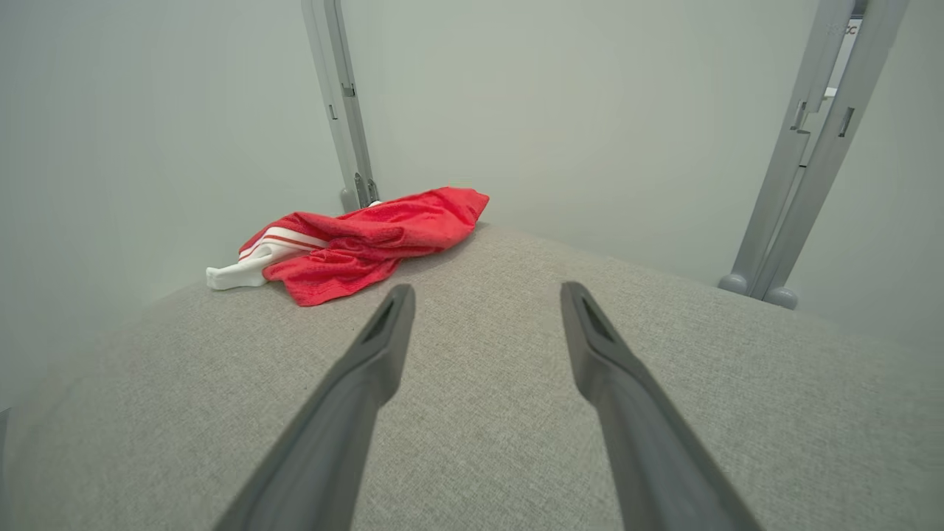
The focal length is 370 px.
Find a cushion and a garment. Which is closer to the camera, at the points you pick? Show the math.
Cushion: pixel (663, 355), depth: about 26.0 cm
Garment: pixel (369, 236), depth: about 34.4 cm
Comparison: 26.0 < 34.4
Closer: cushion
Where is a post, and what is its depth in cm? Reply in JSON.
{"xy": [837, 29], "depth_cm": 39.8}
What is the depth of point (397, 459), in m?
0.208
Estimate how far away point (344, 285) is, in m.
0.356
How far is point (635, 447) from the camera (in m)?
0.063
